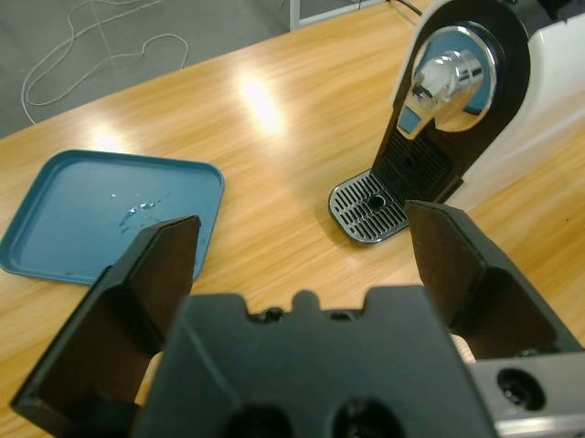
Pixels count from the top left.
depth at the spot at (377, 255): 31.1 centimeters
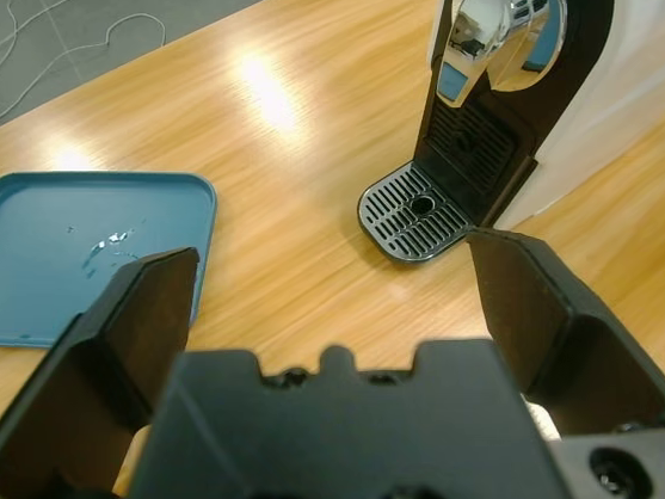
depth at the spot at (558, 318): 7.6 centimeters
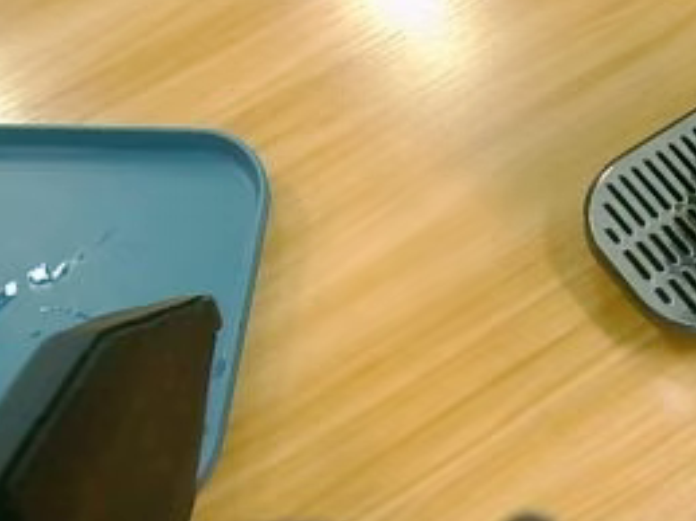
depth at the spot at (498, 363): 29.7 centimeters
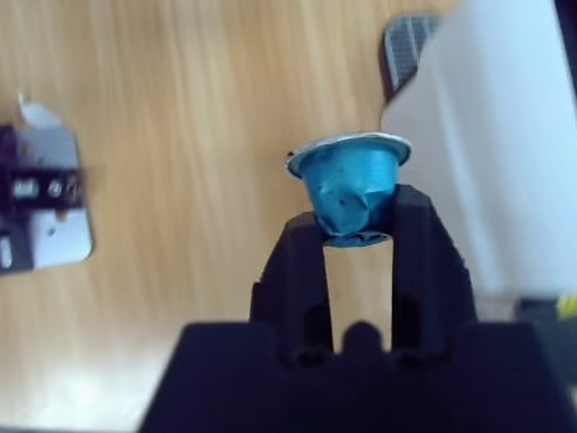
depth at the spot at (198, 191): 39.4 centimeters
